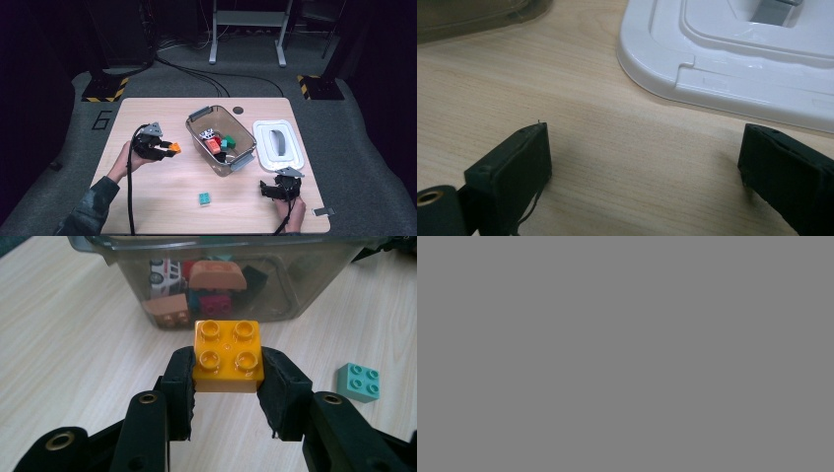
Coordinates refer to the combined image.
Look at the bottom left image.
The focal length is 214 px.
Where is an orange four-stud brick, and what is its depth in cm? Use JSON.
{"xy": [226, 355], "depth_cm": 10.0}
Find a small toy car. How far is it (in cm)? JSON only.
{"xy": [164, 271], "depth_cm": 16.4}
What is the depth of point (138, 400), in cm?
7.0
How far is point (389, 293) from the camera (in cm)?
29.6
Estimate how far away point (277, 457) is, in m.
0.20
